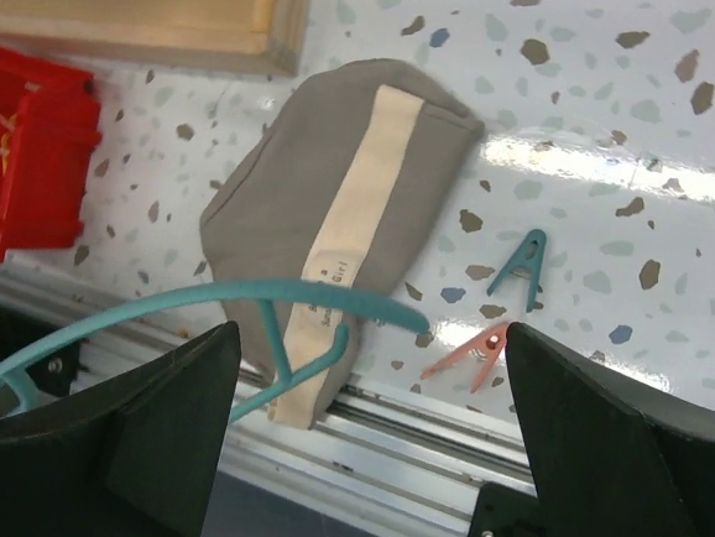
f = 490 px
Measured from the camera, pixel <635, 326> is 0.329 m away.
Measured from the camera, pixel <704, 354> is 0.316 m away.
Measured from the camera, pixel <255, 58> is 0.366 m away.
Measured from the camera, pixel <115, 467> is 0.080 m away.
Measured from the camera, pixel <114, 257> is 0.482 m away.
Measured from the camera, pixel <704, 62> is 0.306 m away.
